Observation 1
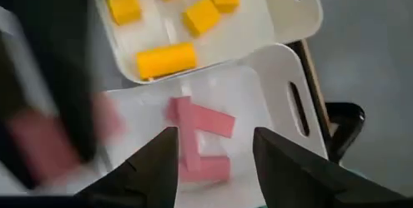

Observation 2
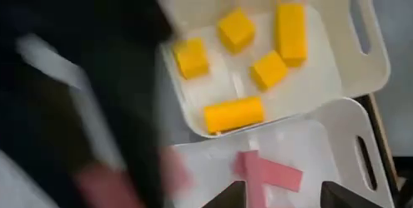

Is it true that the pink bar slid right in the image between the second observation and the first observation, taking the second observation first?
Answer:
no
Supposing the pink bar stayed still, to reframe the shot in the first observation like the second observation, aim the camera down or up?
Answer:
up
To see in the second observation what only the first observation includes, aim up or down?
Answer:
down
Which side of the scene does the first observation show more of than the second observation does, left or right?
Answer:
right
